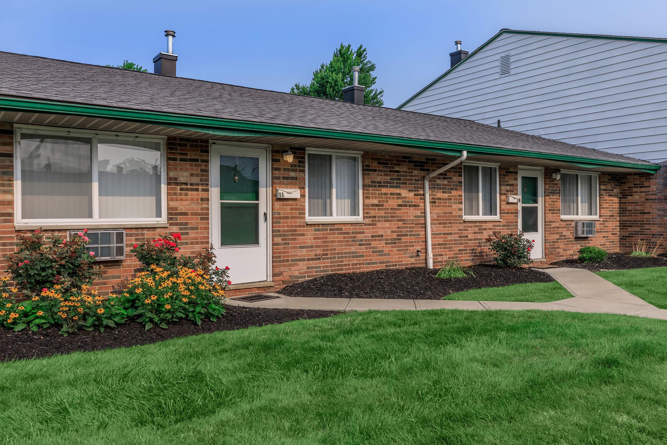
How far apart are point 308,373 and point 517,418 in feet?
5.29

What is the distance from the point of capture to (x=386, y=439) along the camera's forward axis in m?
3.03

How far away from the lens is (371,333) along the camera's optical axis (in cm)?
526

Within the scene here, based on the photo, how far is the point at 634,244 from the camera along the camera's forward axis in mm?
14766

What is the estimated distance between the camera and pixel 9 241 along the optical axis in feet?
20.8

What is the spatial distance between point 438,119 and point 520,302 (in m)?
7.70

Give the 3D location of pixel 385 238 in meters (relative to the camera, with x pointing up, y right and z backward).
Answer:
(-0.30, 1.00, -10.01)

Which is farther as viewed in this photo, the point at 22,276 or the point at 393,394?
the point at 22,276

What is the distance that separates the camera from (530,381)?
390 cm

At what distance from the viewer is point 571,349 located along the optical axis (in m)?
4.68

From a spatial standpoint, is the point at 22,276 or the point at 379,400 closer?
the point at 379,400

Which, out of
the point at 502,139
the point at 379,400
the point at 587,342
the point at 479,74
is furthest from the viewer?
the point at 479,74

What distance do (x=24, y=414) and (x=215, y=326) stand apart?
2.53m

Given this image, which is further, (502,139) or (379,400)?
(502,139)

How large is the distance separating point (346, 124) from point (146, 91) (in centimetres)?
341

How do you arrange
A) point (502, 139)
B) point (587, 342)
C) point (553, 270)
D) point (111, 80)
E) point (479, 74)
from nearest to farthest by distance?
point (587, 342)
point (111, 80)
point (553, 270)
point (502, 139)
point (479, 74)

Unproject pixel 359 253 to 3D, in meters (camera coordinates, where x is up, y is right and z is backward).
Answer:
(-0.57, 0.49, -9.64)

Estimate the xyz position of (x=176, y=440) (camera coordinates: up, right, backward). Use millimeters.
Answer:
(-1273, -920, -3020)

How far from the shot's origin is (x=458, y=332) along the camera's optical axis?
526 cm

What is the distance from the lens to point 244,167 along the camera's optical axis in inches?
330

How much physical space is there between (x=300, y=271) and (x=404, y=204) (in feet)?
8.83

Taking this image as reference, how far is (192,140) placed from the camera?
7758 millimetres

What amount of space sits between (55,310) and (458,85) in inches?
677
